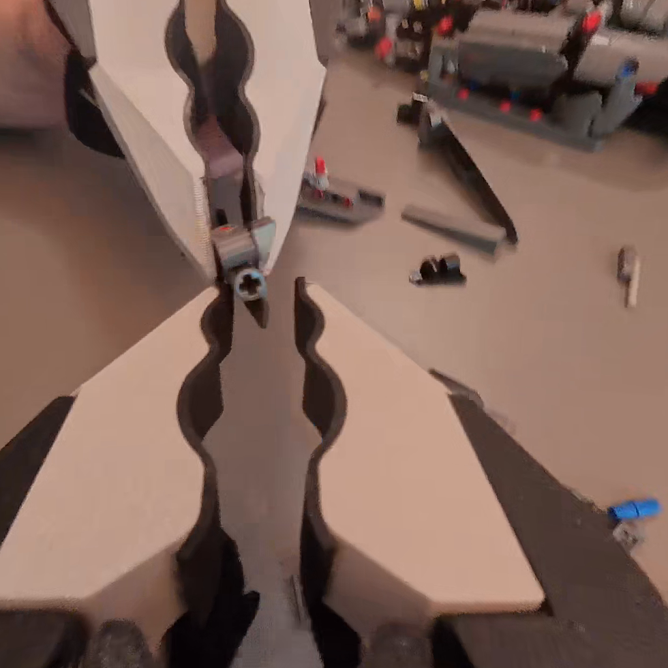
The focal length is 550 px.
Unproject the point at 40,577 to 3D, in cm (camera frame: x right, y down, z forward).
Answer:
(-3.5, 2.9, 6.1)

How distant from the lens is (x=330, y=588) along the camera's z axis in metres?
0.07

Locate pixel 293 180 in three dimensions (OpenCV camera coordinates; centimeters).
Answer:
(-1.2, -4.1, 14.6)

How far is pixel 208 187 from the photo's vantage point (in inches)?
5.19

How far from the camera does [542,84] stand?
11.24 inches

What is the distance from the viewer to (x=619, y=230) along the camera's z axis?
26.7cm

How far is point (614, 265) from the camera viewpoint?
0.26m

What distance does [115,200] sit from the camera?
0.964 ft

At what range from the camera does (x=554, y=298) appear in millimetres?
248

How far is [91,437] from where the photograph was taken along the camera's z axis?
8.1 centimetres

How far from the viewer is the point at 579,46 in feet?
0.92
